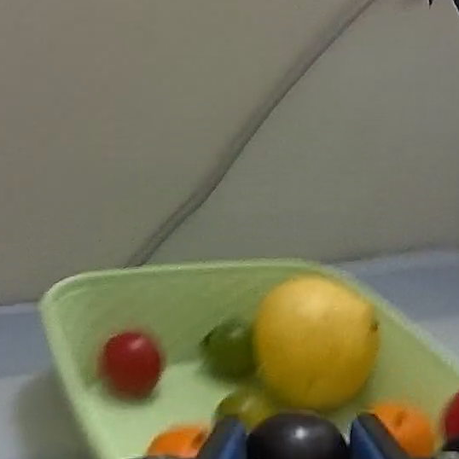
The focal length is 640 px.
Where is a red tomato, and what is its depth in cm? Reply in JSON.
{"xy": [129, 360], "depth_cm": 29.1}
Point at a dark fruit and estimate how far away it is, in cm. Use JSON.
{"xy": [294, 452], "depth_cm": 13.3}
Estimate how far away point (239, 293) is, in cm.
34.5
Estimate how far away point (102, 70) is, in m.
0.32
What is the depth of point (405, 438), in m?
0.28
